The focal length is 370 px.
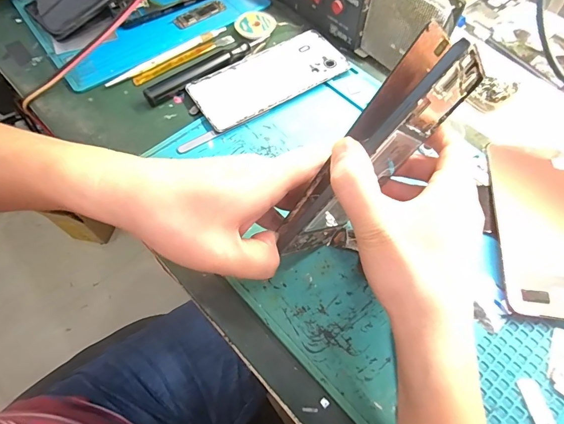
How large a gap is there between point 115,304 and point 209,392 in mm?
718

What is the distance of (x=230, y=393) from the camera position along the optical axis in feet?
1.577

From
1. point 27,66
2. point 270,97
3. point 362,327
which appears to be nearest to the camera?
point 362,327

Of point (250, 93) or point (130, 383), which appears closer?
point (250, 93)

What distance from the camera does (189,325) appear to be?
485 mm

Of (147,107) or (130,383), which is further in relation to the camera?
(130,383)

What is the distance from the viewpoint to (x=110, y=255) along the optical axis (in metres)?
1.146

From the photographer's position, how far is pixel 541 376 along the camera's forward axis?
0.251 meters

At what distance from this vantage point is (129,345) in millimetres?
498

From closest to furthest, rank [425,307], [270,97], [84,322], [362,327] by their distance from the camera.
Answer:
[425,307], [362,327], [270,97], [84,322]

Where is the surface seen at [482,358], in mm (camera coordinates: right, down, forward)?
(144, 105, 258)

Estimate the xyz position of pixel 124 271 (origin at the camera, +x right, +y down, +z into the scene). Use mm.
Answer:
(-466, 177, 1116)

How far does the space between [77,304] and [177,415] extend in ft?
2.583

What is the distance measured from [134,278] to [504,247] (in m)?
1.027

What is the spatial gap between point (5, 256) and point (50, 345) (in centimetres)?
34.8

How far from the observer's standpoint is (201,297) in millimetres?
289

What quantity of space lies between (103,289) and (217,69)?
36.13 inches

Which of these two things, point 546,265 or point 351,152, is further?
point 546,265

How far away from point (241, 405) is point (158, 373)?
0.120 meters

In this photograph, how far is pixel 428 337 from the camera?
0.179 metres

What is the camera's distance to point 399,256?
18.9cm

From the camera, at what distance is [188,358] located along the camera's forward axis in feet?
1.529

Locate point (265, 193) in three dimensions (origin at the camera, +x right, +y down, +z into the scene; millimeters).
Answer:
(-9, -10, 210)
